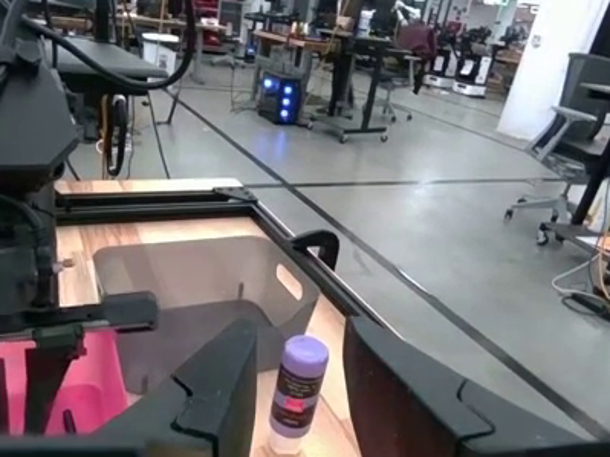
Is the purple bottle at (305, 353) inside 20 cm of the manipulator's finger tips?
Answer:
No
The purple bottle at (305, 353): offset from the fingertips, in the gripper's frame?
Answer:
Right by 2.5 cm, then down by 13.9 cm, then forward by 21.3 cm
